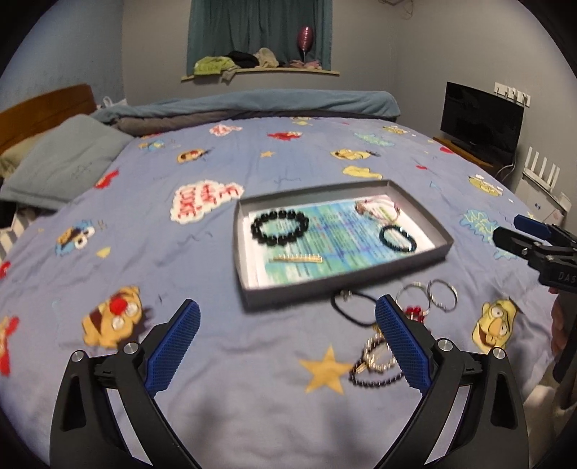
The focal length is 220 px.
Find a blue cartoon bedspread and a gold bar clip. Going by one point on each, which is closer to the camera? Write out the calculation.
Blue cartoon bedspread: pixel (216, 288), depth: about 25.6 cm
Gold bar clip: pixel (297, 258), depth: about 28.9 cm
Compare the depths: 25.6 < 28.9
Closer: blue cartoon bedspread
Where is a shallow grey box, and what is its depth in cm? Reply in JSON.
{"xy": [346, 279], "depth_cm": 23.5}
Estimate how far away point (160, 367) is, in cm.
6.1
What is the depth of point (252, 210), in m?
0.37
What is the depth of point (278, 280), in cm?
26.5
